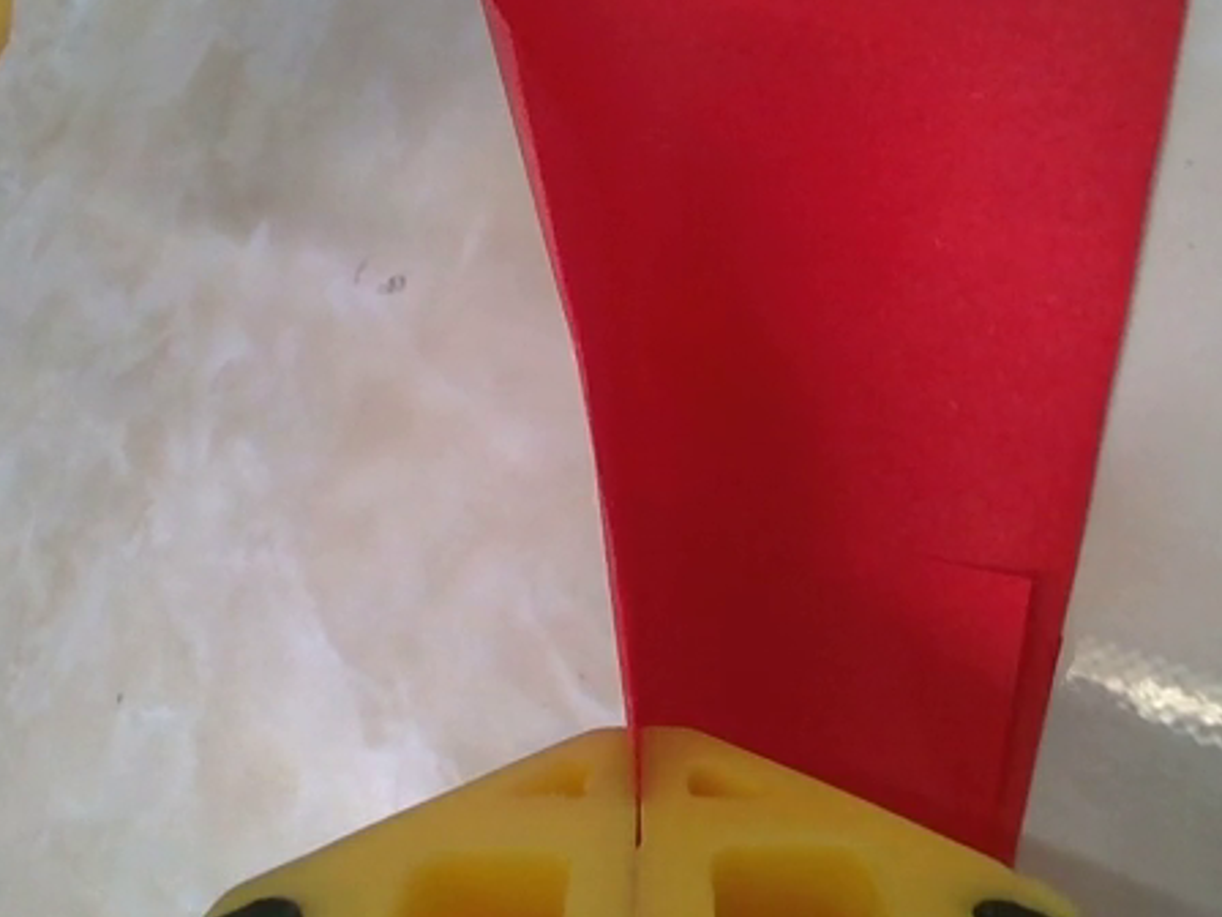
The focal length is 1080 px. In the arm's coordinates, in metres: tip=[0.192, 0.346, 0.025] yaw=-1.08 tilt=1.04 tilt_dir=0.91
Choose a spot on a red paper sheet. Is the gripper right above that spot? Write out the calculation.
Red paper sheet: at (841, 53)
Going straight down, the gripper lands at: (741, 796)
Error right in the picture ≈ 0.022 m
Error up in the picture ≈ 0.079 m
Picture right, in the arm's axes = (cos(yaw), sin(yaw)) = (cos(-1.08), sin(-1.08)) = (0.471, -0.882)
Picture up, in the arm's axes = (-sin(yaw), cos(yaw)) = (0.882, 0.471)
Move = error right × picture right + error up × picture up = 0.022 × (0.471, -0.882) + 0.079 × (0.882, 0.471) = (0.080, 0.018) m
Target = tip + move = (0.192, 0.346) + (0.080, 0.018) = (0.272, 0.364) m
Length of the move = √(0.080² + 0.018²) = 0.082 m
Lined up (within 0.02 m)? 0.082 ≥ 0.02, so no
